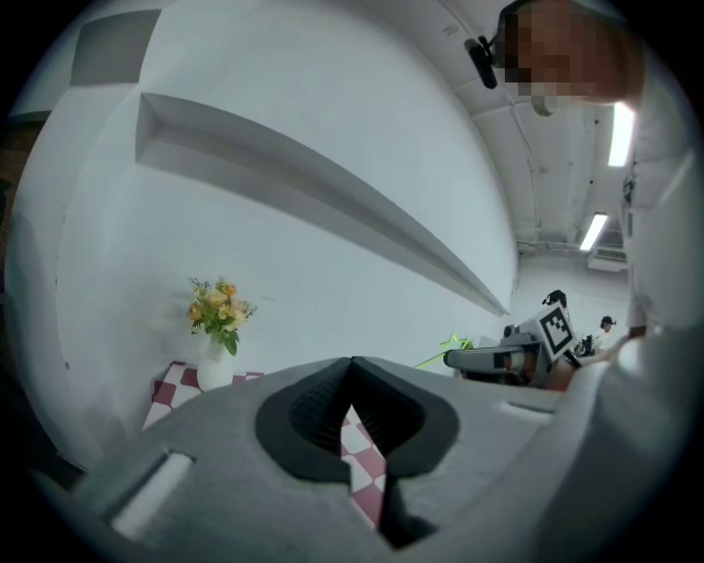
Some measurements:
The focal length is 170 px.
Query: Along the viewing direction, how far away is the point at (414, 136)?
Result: 58.6 cm
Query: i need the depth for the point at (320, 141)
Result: 37.7 cm
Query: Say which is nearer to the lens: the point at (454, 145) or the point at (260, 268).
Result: the point at (260, 268)
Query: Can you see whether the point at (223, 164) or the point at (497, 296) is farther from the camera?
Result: the point at (497, 296)
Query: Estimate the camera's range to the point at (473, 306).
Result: 160.8 cm
